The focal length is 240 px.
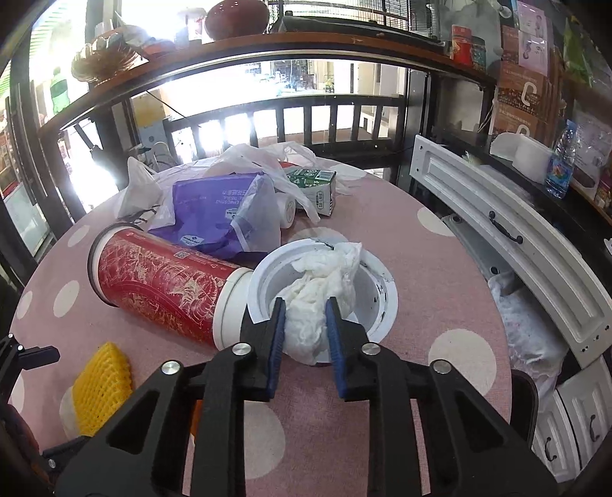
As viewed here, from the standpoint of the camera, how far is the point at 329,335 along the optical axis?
0.328 ft

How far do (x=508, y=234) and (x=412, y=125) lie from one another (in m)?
0.988

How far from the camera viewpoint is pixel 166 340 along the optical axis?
175 millimetres

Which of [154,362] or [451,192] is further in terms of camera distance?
[451,192]

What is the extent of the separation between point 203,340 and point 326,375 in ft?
0.299

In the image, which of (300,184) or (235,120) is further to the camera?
(235,120)

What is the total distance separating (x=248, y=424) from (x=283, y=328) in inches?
3.63

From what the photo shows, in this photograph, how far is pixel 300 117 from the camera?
107.3 centimetres

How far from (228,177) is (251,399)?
0.230 m

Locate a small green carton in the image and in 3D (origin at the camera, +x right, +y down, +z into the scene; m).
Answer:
[316,185], at (0.010, -0.073, 0.267)

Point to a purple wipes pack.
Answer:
[218,214]

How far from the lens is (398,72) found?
0.998 meters

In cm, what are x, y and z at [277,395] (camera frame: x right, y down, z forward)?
(-2.2, 10.6, 14.5)

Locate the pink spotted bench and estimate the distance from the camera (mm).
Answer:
(432, 244), 252 mm

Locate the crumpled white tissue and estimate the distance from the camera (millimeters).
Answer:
(323, 290), 129 millimeters

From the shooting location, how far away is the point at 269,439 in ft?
0.391

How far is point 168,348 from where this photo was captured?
6.64 inches

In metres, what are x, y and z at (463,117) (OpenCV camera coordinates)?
(0.759, -0.637, 0.828)

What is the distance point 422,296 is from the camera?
20.1 cm

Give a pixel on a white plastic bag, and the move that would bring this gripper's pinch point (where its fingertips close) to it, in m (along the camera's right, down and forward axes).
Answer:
(268, 156), offset (-0.050, -0.150, 0.148)

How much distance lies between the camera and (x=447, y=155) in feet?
1.685

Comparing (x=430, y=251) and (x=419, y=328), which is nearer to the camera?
(x=419, y=328)

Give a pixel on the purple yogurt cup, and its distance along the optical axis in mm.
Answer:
(376,294), 148 mm
